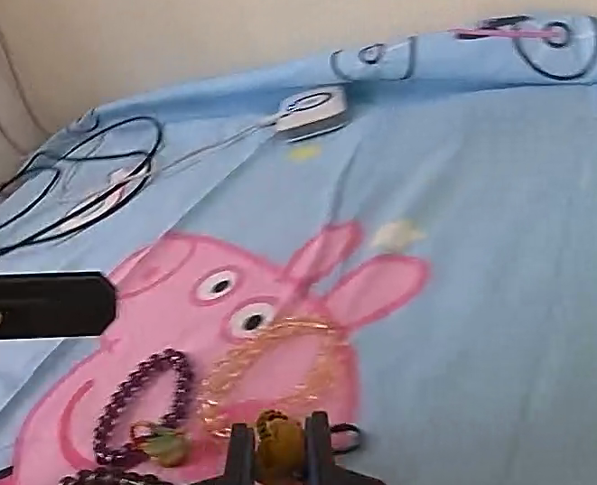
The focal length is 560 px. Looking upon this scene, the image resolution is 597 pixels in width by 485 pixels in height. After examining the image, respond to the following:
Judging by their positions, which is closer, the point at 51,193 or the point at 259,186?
the point at 259,186

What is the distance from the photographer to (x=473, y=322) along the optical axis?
21.9cm

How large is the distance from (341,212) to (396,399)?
146mm

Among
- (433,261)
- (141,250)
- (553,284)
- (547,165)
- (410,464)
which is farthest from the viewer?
(141,250)

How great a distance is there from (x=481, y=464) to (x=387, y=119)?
0.300 metres

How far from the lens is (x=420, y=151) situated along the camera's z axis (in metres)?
0.357

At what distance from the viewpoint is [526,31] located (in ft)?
1.229

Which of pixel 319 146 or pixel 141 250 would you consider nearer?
pixel 141 250

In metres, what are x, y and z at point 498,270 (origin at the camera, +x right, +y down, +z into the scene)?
(0.090, 0.011, 0.240)

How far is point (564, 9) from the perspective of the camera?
1.218 feet

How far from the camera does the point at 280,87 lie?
512mm

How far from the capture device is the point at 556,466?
153 mm

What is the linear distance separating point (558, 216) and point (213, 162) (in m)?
0.294

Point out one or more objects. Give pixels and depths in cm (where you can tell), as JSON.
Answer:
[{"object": "yellow-brown bead charm", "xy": [279, 449]}, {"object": "white charger box", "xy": [315, 110], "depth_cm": 45.4}, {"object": "gold chain", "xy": [275, 359]}, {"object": "purple bead bracelet", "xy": [144, 404]}]

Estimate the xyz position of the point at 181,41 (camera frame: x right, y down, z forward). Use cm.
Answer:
(-12.6, -22.4, 57.7)

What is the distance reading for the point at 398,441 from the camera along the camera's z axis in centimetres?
18.5

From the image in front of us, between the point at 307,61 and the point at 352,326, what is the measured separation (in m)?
0.320

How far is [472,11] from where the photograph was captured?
0.412m
